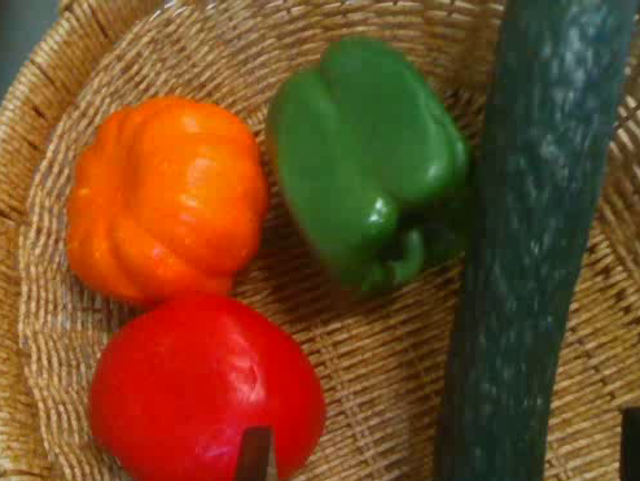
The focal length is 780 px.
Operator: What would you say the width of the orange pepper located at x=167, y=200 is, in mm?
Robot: Roughly 75 mm.
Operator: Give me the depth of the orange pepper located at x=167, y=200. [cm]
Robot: It's roughly 27.2 cm from the lens.
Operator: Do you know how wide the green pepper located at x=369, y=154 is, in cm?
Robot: About 6.0 cm.
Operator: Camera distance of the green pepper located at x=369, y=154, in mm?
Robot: 259 mm, roughly.
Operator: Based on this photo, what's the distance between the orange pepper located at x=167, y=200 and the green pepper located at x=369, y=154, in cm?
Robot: Roughly 7.1 cm.
